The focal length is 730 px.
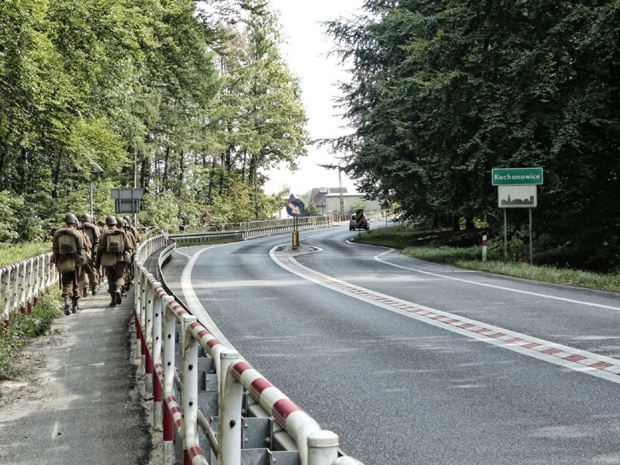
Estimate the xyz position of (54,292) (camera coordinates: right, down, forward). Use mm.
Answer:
(-5784, 1349, 16422)

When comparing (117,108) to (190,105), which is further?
(190,105)

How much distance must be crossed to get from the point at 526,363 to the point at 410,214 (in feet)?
106

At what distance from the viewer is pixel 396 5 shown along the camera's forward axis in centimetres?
3759

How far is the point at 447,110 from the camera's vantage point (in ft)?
82.6

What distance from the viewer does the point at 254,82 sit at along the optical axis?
67.6 meters

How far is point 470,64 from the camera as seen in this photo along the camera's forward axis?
24.6 meters

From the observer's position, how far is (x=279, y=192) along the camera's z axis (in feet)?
262

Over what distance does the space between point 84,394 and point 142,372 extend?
34.5 inches

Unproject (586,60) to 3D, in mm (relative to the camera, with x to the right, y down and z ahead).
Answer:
(8453, -5243, 22172)

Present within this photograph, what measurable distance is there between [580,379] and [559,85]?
17.9 meters

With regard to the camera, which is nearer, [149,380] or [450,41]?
[149,380]

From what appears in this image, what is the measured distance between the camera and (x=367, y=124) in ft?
141

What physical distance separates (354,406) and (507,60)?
63.9 feet

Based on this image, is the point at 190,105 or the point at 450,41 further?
the point at 190,105

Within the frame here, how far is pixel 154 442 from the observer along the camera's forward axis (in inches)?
225

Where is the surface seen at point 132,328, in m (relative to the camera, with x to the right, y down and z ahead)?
(-2.82, 1.52, 11.52)

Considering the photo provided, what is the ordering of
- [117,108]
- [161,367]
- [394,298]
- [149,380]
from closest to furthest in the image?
[161,367]
[149,380]
[394,298]
[117,108]

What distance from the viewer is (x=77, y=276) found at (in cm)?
1401

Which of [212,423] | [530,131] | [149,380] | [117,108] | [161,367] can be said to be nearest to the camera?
[212,423]

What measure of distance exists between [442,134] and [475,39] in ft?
12.3

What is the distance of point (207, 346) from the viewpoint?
11.6 ft

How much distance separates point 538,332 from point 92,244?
394 inches
